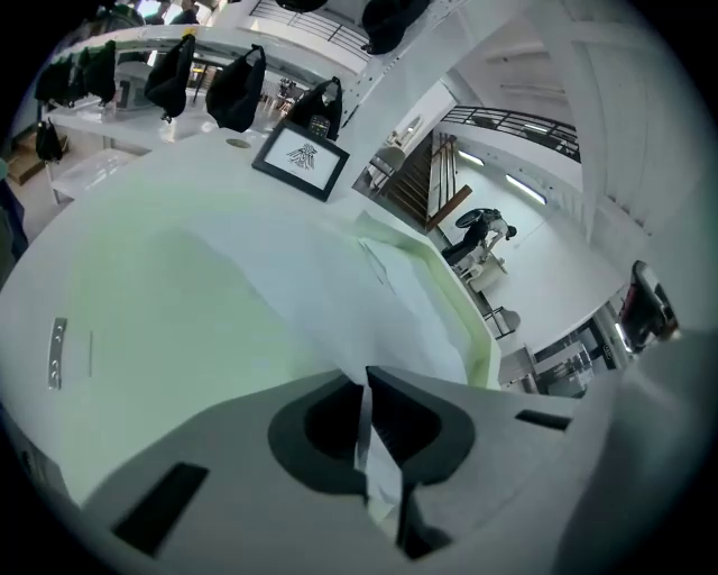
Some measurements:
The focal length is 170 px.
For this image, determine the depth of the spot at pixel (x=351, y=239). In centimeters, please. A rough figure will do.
Looks like 27 centimeters.

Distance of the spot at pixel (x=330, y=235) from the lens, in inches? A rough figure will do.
Close to 9 inches.

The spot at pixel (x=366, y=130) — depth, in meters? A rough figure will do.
I'd say 0.70 meters.

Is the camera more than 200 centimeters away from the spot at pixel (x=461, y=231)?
Yes.

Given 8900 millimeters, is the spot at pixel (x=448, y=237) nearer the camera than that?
Yes.

